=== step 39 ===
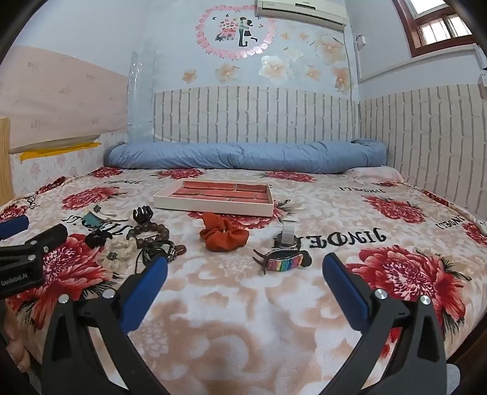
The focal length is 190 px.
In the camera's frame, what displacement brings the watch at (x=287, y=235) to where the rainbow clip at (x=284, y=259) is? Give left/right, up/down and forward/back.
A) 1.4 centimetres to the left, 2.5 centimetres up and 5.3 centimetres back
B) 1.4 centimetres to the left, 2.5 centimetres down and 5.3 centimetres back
B) 1.4 centimetres to the left, 2.5 centimetres down and 5.3 centimetres back
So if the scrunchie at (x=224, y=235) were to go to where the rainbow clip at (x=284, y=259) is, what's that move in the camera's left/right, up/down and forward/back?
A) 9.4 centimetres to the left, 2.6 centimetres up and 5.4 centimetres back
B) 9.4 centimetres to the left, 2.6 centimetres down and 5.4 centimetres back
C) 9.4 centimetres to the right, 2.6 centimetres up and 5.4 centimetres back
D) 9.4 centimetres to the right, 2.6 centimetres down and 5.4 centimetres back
D) 9.4 centimetres to the right, 2.6 centimetres down and 5.4 centimetres back
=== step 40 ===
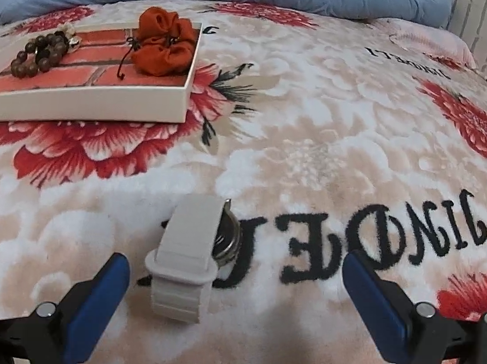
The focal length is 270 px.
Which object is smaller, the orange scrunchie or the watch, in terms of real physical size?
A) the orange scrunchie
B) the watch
B) the watch
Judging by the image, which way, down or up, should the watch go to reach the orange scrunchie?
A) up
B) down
A) up
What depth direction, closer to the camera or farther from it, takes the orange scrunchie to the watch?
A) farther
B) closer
B) closer
